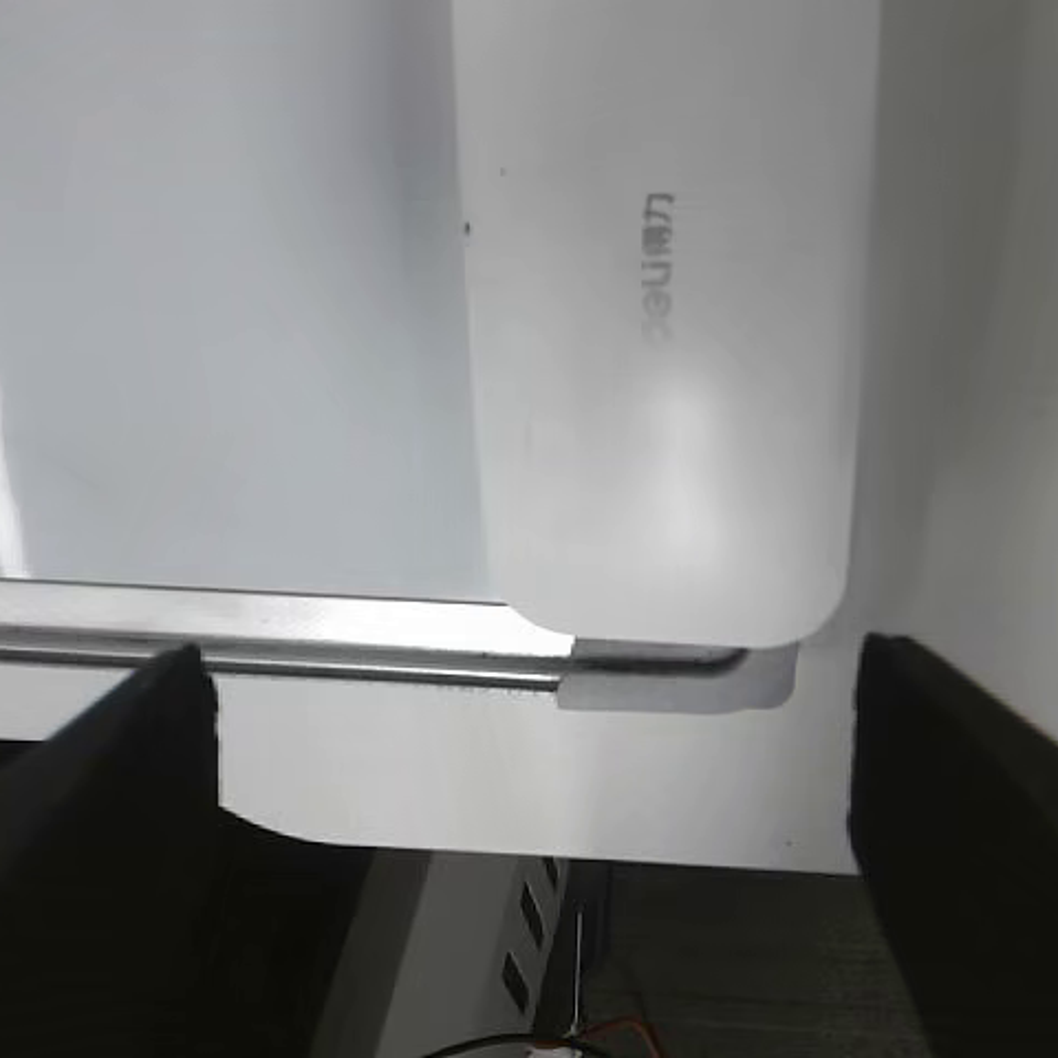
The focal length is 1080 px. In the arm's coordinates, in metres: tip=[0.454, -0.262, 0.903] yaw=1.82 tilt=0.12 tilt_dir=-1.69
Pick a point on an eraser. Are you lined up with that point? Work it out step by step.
Eraser: at (668, 307)
Going straight down, the gripper lands at: (568, 492)
Error right in the image ~ 0.015 m
Error up in the image ~ 0.031 m
Image right, in the arm's axes = (cos(yaw), sin(yaw)) = (cos(1.82), sin(1.82)) = (-0.247, 0.969)
Image up, in the arm's axes = (-sin(yaw), cos(yaw)) = (-0.969, -0.247)
Move = error right * image right + error up * image up = 0.015 * (-0.247, 0.969) + 0.031 * (-0.969, -0.247) = (-0.034, 0.007) m
New position = tip + move = (0.454, -0.262) + (-0.034, 0.007) = (0.420, -0.255) m
Length of the move = sqrt((-0.034)**2 + 0.007**2) = 0.035 m
Lined up (within 0.02 m)? 0.035 >= 0.02, so no
